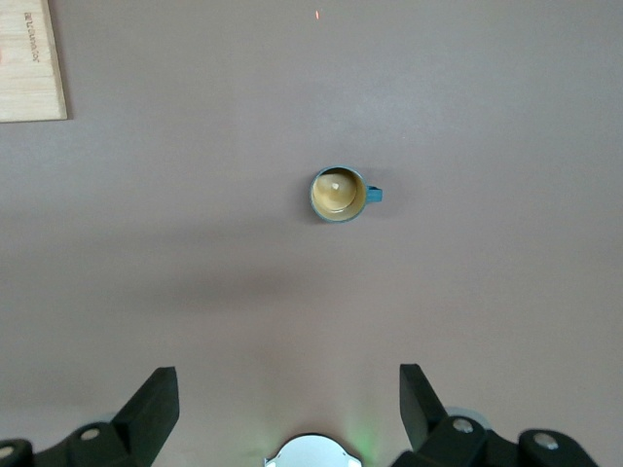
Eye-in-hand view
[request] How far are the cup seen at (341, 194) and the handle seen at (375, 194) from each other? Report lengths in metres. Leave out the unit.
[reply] 0.057
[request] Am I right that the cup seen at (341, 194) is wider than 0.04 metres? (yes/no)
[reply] Yes
